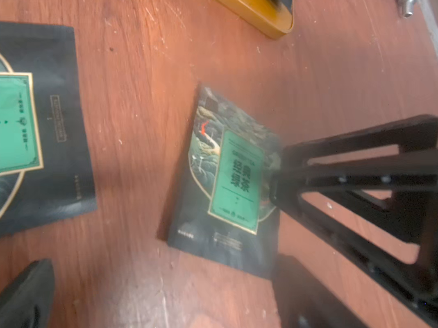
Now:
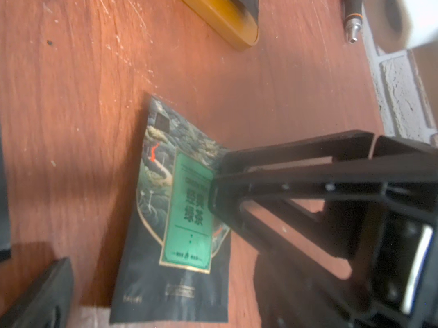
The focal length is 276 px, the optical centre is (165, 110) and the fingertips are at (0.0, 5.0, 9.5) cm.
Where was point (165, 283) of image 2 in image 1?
[214, 230]
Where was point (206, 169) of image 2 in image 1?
[254, 147]
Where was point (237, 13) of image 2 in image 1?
[270, 5]
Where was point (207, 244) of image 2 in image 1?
[253, 209]
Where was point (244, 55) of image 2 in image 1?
[280, 42]
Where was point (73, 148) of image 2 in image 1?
[134, 129]
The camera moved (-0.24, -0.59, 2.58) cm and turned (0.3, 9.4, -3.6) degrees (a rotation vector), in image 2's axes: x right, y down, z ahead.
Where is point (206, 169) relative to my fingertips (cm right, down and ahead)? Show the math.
Match in image 1: (254, 147)
Lens distortion: small
Without the rotation = (254, 147) rotated by (-0.3, -9.4, 3.6) degrees = (204, 151)
Disparity in y = 151 - 169 = -18 px
Pixels from centre = 151 - 110 = 41 px
Depth = (focal length * move down - pixels from centre * move ahead) / disparity = (276 * (-0.59) - 41 * 2.58) / (-18) = (-162.84 - 105.78) / (-18) = -268.62 / (-18) = 14.9 cm
Right of the camera ~ 2.2 cm
Down from the camera ~ 2.9 cm
Offset = (right, down, depth) - fingertips = (2.2, 2.9, 14.9) - (0.0, 5.0, 9.5) = (2.2, -2.1, 5.4) cm
Between the fingers? no
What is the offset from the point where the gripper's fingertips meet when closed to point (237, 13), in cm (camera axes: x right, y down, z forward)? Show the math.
Match in image 1: (270, 5)
Lens distortion: small, but non-square pixels can throw off triangulation
Depth by eye ~ 20.1 cm
Right of the camera ~ 5.3 cm
Down from the camera ~ -6.7 cm
Offset = (right, down, depth) - fingertips = (5.3, -6.7, 20.1) - (0.0, 5.0, 9.5) = (5.3, -11.7, 10.6) cm
Between the fingers? no
